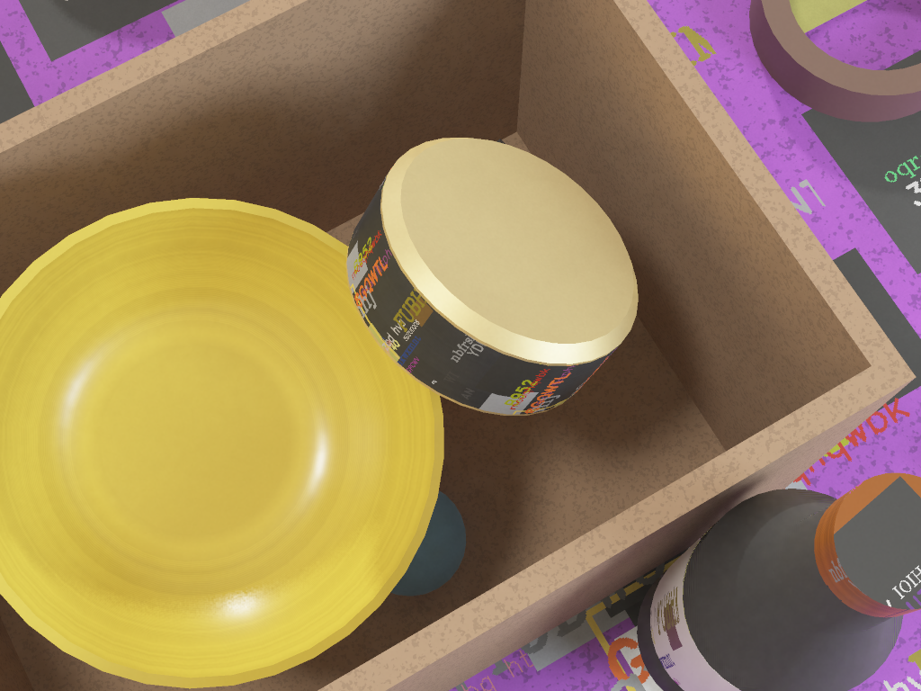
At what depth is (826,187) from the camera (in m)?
0.557

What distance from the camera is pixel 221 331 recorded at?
1.340 ft

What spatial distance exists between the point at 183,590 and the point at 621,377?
0.213 metres

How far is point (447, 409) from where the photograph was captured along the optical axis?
52.6cm

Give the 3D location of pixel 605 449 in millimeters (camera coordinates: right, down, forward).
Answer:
(59, 42, 520)

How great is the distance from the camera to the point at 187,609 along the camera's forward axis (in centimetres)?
38.9

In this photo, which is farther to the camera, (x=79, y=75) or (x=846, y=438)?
(x=79, y=75)

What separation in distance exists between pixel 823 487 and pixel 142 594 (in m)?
0.276

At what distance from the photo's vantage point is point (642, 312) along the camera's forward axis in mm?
528

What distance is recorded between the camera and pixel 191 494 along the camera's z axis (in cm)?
40.2

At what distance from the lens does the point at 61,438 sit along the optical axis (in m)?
0.388

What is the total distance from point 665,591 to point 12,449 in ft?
0.707

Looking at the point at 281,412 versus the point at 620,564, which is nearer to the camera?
the point at 620,564

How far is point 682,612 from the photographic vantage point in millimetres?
393

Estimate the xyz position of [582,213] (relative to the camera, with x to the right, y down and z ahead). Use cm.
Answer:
(3.7, -4.1, 39.4)

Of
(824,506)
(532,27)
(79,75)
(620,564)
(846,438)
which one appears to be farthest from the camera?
(79,75)

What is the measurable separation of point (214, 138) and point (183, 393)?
0.091m
